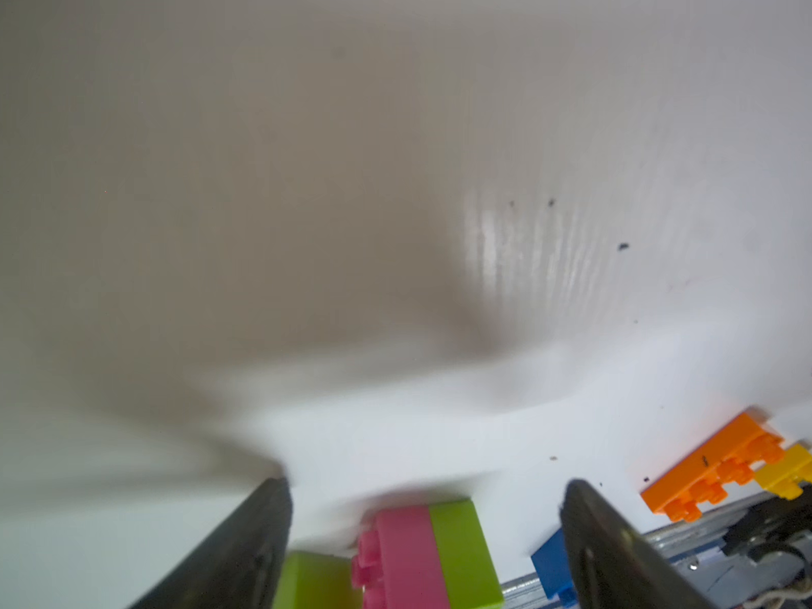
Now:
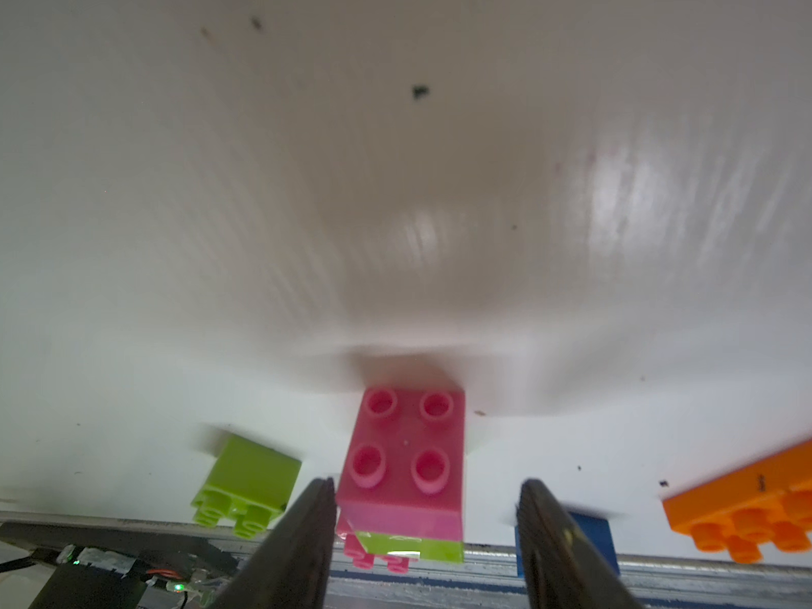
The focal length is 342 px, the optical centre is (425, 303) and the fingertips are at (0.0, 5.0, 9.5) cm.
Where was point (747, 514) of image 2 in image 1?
[698, 485]
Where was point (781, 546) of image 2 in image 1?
[713, 500]
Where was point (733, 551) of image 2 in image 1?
[690, 514]
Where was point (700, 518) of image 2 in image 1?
[671, 498]
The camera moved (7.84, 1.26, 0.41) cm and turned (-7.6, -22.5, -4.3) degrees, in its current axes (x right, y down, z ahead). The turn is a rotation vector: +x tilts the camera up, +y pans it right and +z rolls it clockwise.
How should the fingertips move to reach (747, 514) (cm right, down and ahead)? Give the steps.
Same point in image 1: (698, 485)
Lens distortion: small
With the camera's turn undone = (698, 485) rotated by (7.6, 22.5, 4.3) degrees = (967, 546)
Shift in x = 967 - 747 = 220 px
Pixels from centre = 967 - 425 = 542 px
Depth = (focal length × move right - pixels from centre × move ahead) / shift = (342 × 7.84 - 542 × 0.41) / 220 = (2681.28 - 222.22) / 220 = 2459.06 / 220 = 11.2 cm
Right of the camera ≈ 10.6 cm
Down from the camera ≈ 6.5 cm
From the fingertips = (right, down, depth) - fingertips = (10.6, 6.5, 11.2) - (0.0, 5.0, 9.5) = (10.6, 1.5, 1.7) cm
Between the fingers? no
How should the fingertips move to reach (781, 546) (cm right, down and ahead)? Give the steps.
Same point in image 1: (713, 500)
Lens distortion: small
With the camera's turn undone = (713, 500) rotated by (7.6, 22.5, 4.3) degrees = (995, 573)
Shift in x = 995 - 781 = 214 px
Pixels from centre = 995 - 425 = 570 px
Depth = (focal length × move right - pixels from centre × move ahead) / shift = (342 × 7.84 - 570 × 0.41) / 214 = (2681.28 - 233.7) / 214 = 2447.58 / 214 = 11.4 cm
Right of the camera ≈ 11.9 cm
Down from the camera ≈ 7.6 cm
From the fingertips = (right, down, depth) - fingertips = (11.9, 7.6, 11.4) - (0.0, 5.0, 9.5) = (11.9, 2.6, 1.9) cm
Between the fingers? no
